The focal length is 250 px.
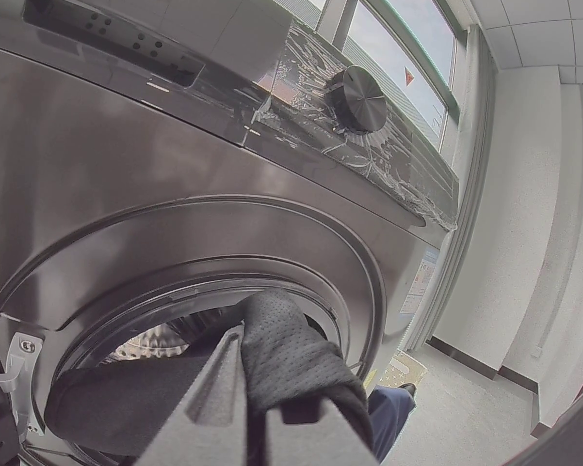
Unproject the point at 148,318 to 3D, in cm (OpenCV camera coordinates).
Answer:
(-10.0, 6.5, 16.1)

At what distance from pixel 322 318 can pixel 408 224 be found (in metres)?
0.151

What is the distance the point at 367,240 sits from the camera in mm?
264

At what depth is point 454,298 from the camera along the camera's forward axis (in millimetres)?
2049

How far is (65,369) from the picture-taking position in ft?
0.441

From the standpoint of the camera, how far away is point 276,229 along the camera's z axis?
0.676ft

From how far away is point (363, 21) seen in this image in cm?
106.8

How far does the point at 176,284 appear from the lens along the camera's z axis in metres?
0.171

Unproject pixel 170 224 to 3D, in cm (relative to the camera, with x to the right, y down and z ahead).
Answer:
(-8.0, -0.4, 15.6)

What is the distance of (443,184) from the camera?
0.334 metres

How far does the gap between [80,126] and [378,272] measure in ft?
1.013

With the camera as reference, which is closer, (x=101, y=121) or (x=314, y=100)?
(x=101, y=121)

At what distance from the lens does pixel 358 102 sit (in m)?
0.188

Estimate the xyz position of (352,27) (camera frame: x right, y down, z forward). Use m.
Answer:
(0.358, -1.038, 1.042)

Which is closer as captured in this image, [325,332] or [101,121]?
[101,121]

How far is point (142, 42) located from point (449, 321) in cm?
261.0

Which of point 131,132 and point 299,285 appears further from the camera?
point 299,285

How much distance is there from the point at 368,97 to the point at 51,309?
29.8 centimetres

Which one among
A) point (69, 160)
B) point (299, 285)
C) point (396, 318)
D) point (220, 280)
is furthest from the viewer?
point (396, 318)

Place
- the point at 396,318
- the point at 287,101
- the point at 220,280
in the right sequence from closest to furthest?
the point at 287,101 < the point at 220,280 < the point at 396,318

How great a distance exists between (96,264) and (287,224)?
14.7 cm

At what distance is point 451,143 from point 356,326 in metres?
2.095

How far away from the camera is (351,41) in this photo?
41.90 inches
